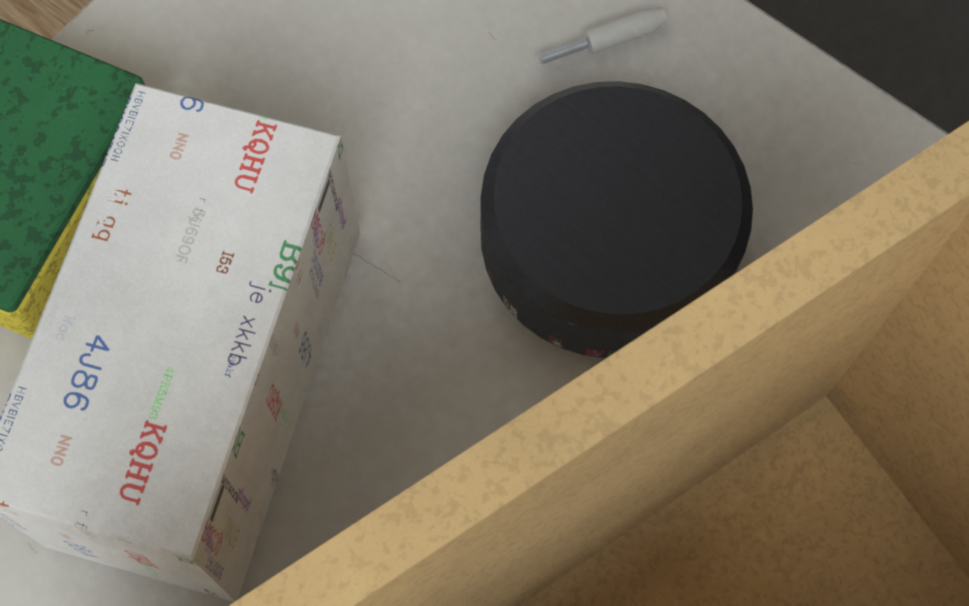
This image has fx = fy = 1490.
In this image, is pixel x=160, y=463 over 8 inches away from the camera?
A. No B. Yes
B
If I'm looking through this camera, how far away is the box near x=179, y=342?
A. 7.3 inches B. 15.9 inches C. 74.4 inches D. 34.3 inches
B
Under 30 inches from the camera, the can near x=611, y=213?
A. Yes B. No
A
